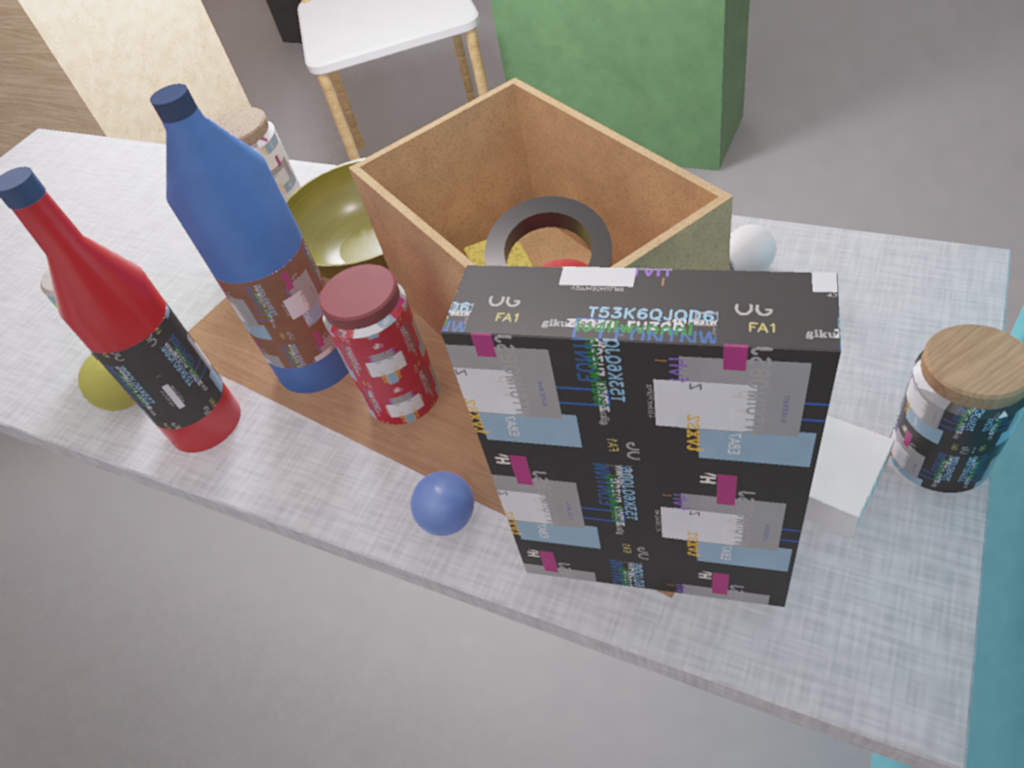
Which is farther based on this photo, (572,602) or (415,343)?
(415,343)

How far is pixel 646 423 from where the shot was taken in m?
0.429

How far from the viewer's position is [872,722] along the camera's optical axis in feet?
1.666

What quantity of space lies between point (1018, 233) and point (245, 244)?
5.736 ft

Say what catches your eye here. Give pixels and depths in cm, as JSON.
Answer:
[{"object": "box", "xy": [651, 418], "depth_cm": 42.4}]

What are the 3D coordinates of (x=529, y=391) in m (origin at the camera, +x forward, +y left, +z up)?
(0.430, -0.010, -0.004)

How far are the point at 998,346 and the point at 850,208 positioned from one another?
1.478m

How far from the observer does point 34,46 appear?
1.317m

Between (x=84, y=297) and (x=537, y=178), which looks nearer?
(x=84, y=297)

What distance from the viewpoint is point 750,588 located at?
554mm

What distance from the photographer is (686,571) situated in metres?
0.556

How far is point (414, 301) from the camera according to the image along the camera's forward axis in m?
0.821

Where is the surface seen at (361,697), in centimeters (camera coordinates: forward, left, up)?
(130.9, 25.7, -53.4)

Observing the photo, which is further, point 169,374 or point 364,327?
point 169,374

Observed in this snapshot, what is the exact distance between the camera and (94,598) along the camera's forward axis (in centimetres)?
153.3

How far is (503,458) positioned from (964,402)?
1.037 ft

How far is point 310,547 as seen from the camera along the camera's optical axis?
1520 mm

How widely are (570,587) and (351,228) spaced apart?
55.4 cm
